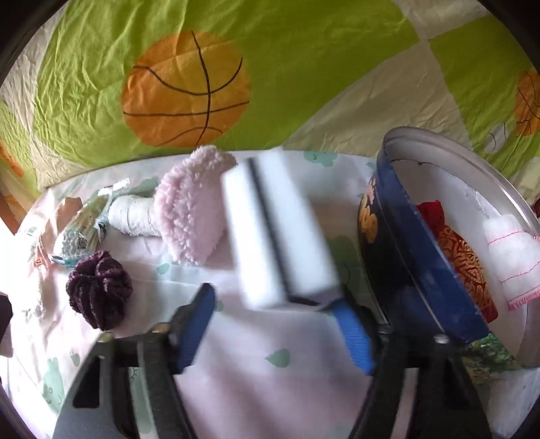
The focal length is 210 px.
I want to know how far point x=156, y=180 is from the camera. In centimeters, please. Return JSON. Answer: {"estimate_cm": 22}
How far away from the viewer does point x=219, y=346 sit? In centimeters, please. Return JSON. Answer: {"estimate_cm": 11}
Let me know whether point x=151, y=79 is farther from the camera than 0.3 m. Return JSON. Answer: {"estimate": false}
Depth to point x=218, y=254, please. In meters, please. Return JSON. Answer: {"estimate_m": 0.15}
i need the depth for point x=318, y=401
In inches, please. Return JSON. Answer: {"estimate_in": 3}
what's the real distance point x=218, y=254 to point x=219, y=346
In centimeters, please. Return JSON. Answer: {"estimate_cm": 7}
